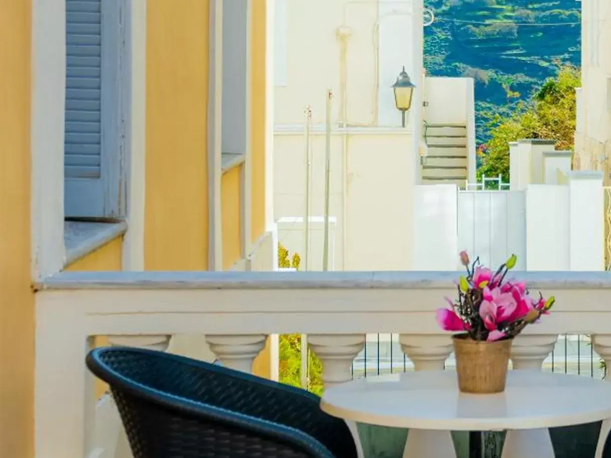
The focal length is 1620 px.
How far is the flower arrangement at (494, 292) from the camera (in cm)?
345.3
